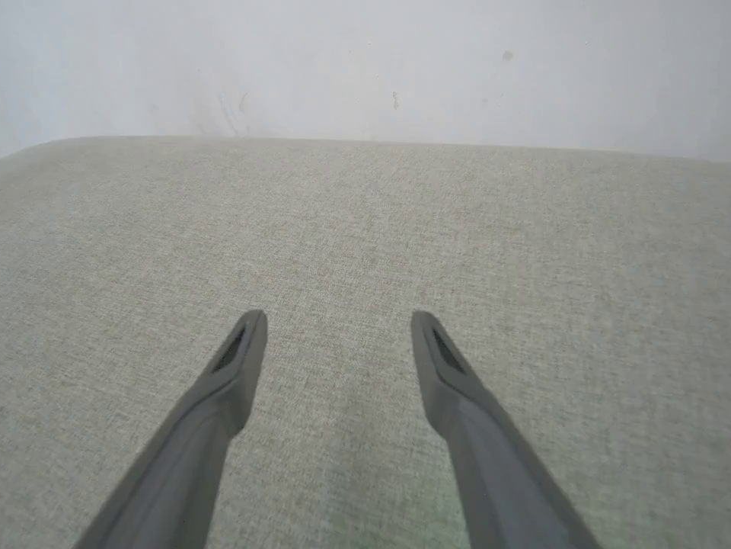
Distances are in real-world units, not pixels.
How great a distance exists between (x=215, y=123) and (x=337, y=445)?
572mm

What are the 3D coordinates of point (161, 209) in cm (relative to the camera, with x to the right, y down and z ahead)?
(-13.8, -4.4, 24.5)

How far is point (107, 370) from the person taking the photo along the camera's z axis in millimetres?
149

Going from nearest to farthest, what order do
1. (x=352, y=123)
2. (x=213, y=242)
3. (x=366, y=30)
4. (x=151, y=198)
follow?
(x=213, y=242), (x=151, y=198), (x=366, y=30), (x=352, y=123)

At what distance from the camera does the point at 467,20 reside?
386 millimetres

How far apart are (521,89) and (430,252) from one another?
323 millimetres

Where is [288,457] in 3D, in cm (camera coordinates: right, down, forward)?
(-2.5, 5.9, 12.1)

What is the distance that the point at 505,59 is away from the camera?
40.1cm

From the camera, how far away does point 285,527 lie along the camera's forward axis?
10.8 cm

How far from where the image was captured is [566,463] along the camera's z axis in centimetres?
11.5

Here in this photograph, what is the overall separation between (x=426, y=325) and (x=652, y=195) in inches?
8.32

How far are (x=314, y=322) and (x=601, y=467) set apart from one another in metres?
0.109

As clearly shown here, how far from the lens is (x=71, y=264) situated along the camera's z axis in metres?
0.204

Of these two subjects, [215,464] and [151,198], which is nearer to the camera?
[215,464]

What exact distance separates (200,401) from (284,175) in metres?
0.229

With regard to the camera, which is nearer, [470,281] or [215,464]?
[215,464]

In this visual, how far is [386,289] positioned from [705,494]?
0.122m

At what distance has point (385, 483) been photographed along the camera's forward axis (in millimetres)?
114

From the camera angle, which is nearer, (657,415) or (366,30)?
(657,415)

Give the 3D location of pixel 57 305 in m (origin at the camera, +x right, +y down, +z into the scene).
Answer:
(-0.157, 0.016, 0.179)

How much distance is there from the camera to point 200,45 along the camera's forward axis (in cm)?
48.7

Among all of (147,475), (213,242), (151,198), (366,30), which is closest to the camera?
(147,475)

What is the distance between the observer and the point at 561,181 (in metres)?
0.250
